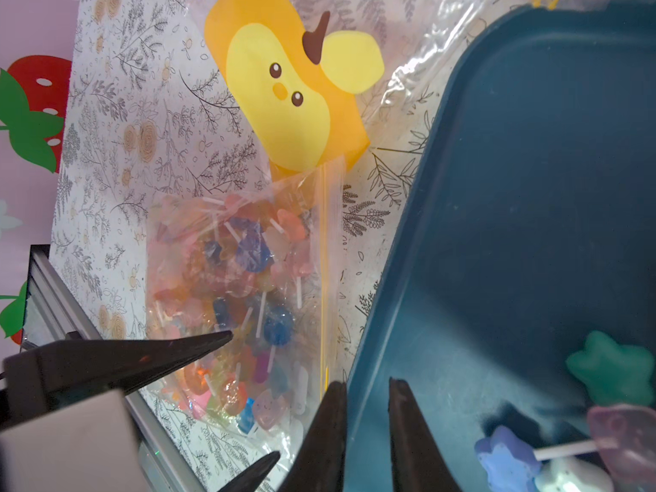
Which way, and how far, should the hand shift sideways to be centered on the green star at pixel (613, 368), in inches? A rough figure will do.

3 inches to the right to line up with the green star at pixel (613, 368).

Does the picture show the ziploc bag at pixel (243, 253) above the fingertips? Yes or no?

Yes.

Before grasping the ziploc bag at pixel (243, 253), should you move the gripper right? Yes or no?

No

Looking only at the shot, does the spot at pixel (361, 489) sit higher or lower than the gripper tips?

The spot at pixel (361, 489) is lower in the shot.

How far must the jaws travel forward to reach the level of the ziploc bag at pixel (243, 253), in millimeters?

109 millimeters.

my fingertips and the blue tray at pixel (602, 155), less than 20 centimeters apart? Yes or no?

Yes

